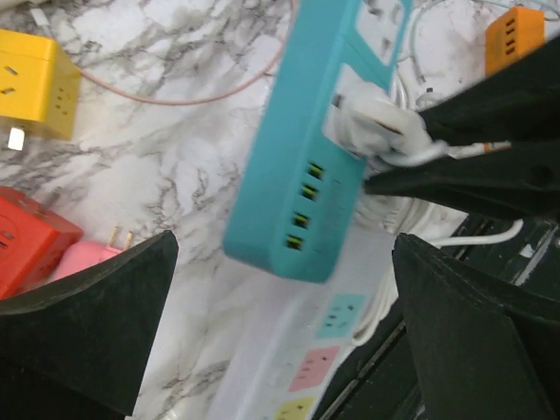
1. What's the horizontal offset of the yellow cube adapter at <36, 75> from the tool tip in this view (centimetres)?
Approximately 17.1 cm to the left.
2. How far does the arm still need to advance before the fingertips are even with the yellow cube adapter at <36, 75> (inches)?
Still 5.5 in.
